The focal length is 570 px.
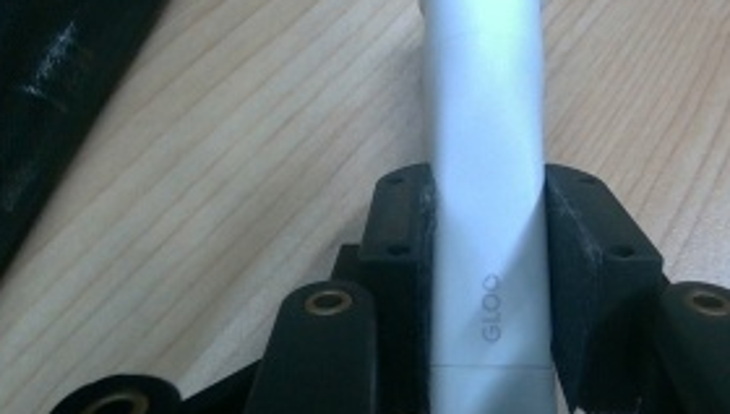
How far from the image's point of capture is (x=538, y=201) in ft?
0.30

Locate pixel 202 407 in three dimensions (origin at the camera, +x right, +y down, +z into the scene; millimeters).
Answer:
(-19, 24, 70)

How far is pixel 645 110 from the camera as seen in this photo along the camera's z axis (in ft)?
0.40

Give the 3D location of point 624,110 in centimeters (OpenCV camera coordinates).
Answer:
(5.9, -2.2, 12.3)

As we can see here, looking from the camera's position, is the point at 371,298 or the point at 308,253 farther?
the point at 308,253

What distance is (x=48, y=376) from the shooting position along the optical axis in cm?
11.5

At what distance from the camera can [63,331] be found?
118mm

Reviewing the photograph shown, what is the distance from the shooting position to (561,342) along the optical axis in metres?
0.09

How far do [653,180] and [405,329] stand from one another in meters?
0.07

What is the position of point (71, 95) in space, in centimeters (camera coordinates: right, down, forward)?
(-6.2, -2.4, 12.8)

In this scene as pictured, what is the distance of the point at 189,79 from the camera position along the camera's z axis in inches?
5.42

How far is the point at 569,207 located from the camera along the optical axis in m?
0.09

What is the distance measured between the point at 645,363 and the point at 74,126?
0.393 feet

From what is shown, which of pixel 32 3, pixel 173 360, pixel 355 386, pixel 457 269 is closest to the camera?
pixel 355 386

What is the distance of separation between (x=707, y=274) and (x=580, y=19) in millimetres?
68

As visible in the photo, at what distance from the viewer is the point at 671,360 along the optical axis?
65mm

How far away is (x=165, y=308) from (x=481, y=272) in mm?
64

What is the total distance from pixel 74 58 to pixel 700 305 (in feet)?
0.43

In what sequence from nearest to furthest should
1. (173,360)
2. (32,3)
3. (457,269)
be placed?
1. (457,269)
2. (173,360)
3. (32,3)

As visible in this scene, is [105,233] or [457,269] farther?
[105,233]

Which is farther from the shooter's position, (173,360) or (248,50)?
(248,50)

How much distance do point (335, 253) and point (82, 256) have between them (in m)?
0.05

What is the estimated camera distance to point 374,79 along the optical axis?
5.20 inches
